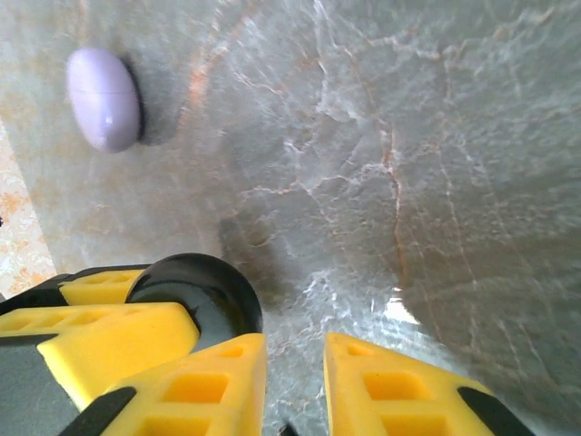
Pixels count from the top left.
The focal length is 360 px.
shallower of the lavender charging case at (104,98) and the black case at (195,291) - the black case
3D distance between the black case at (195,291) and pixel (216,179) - 2 inches
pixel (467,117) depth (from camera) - 3 inches
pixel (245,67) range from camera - 4 inches
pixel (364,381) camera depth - 3 inches
